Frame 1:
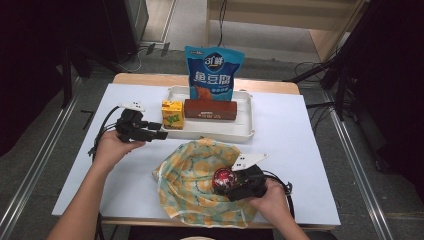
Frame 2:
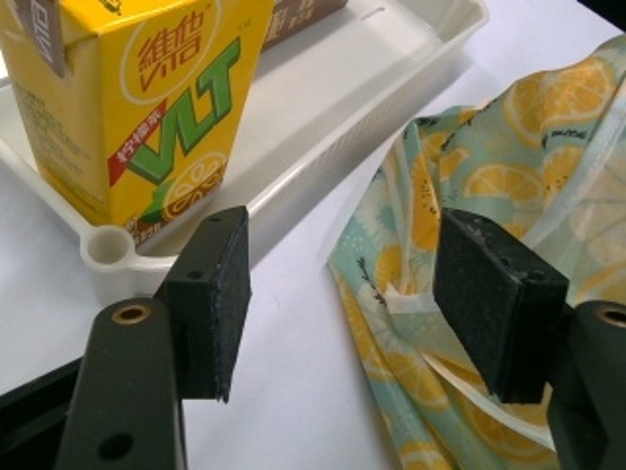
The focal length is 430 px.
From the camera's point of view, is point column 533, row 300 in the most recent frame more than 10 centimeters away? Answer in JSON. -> {"answer": false}
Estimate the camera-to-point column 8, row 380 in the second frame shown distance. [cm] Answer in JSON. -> {"answer_cm": 14.2}
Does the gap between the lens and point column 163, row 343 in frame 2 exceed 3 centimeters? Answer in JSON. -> {"answer": true}
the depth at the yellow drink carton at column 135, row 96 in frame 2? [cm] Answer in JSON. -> {"answer_cm": 10.9}
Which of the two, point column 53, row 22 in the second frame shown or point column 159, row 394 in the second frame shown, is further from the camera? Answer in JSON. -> {"answer": "point column 53, row 22 in the second frame shown"}
